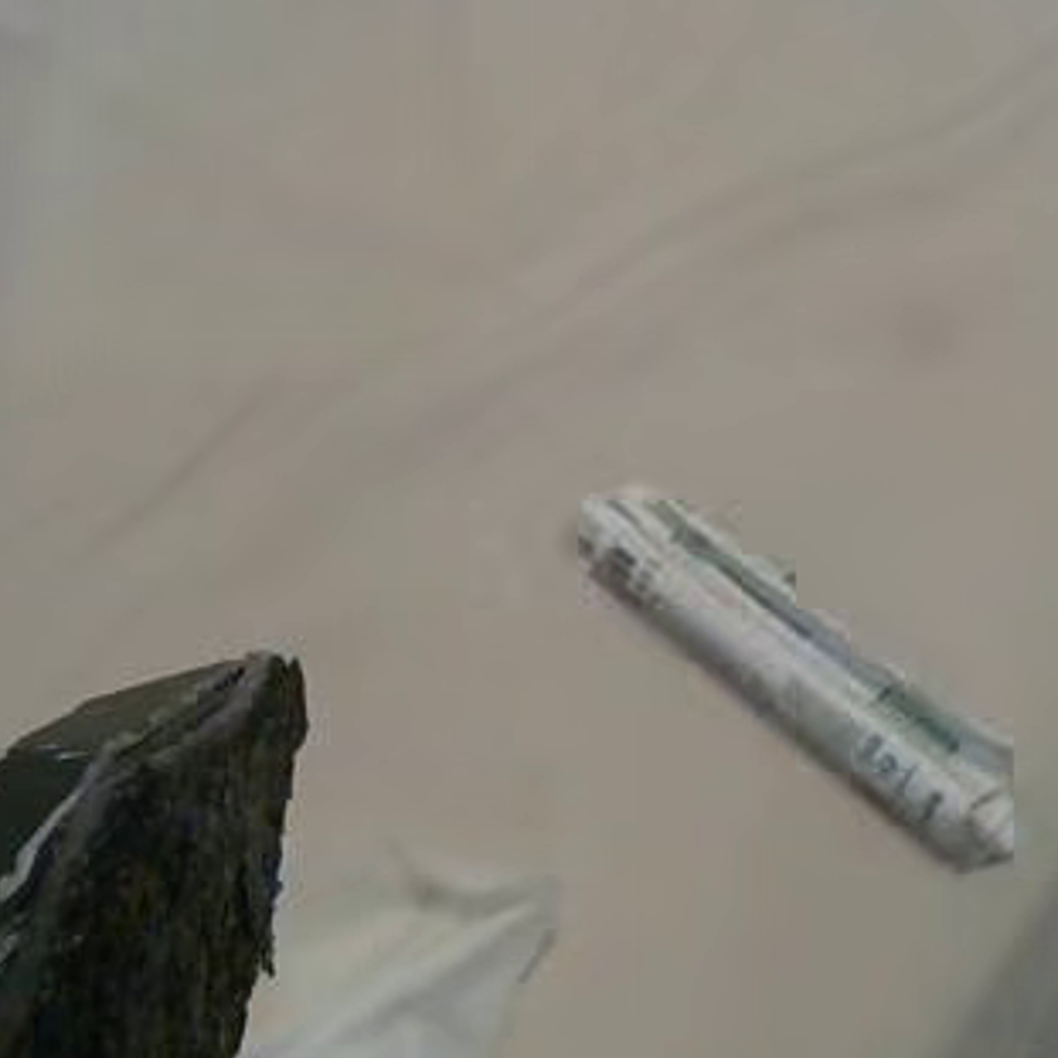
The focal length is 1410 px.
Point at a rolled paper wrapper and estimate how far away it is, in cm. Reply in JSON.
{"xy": [794, 671], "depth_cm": 37.9}
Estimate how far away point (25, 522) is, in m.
0.459
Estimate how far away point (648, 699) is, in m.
0.386
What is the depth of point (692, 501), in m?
0.418
